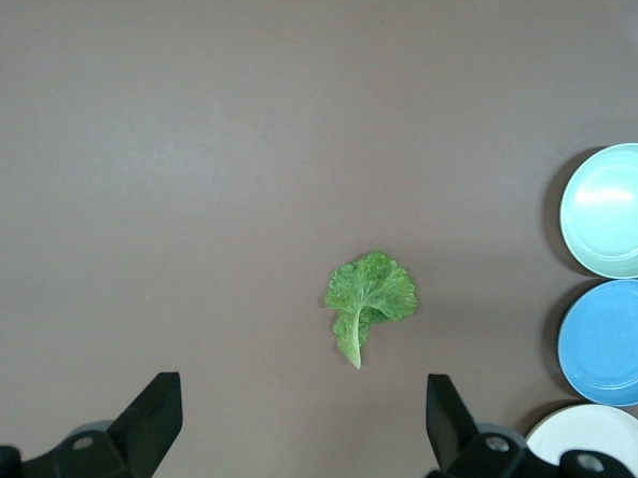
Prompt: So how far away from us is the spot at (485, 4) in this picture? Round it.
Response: 59 cm

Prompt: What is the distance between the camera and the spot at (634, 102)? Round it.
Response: 61 cm

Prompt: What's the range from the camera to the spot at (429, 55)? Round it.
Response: 60 cm

